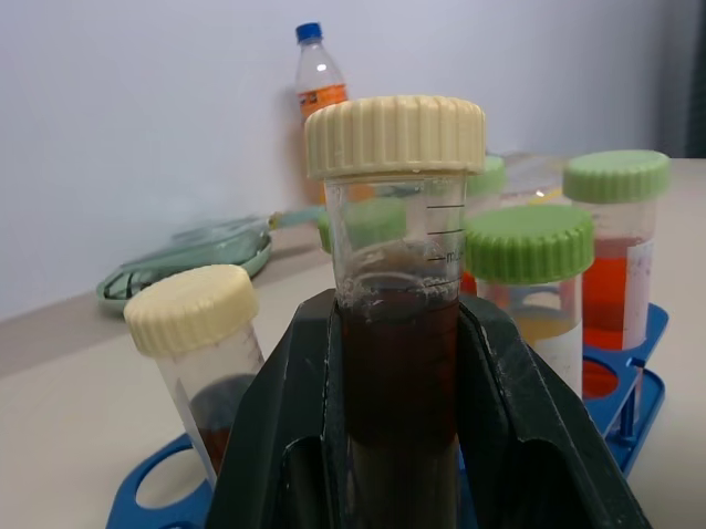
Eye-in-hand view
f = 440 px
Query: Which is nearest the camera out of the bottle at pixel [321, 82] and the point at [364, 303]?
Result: point at [364, 303]
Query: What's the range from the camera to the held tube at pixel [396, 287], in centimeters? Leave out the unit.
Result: 7.6
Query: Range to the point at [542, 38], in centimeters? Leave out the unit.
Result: 76.4
